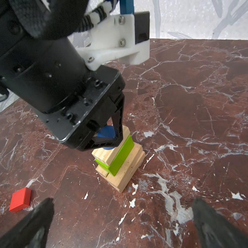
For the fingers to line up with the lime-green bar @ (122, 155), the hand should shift 0.3 cm to the right.
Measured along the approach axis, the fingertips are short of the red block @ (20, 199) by 11.3 cm.
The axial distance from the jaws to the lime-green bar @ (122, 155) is 11.4 cm.
